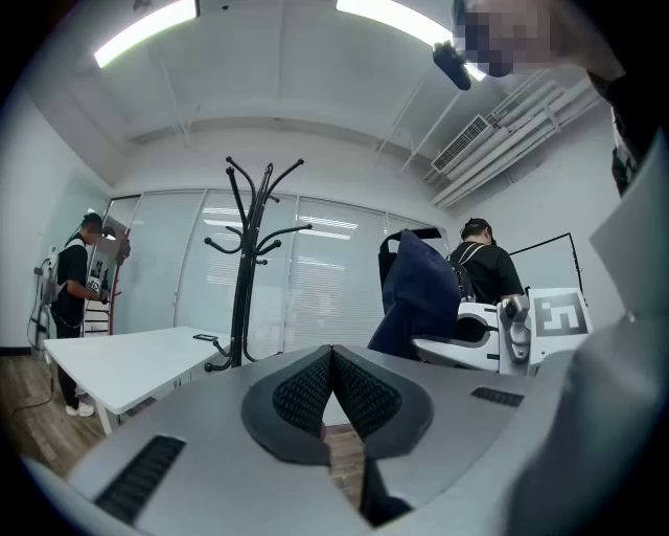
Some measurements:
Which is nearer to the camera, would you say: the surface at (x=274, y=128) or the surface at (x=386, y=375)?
The surface at (x=386, y=375).
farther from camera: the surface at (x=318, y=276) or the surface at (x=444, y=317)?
The surface at (x=318, y=276).
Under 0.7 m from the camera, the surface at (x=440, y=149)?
No.
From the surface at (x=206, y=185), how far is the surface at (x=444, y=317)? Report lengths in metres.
About 2.10 m.
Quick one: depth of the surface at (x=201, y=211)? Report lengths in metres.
About 1.27 m.
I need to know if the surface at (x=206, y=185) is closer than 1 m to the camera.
No.
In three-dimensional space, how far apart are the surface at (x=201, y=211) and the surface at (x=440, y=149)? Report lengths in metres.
About 3.06 m.
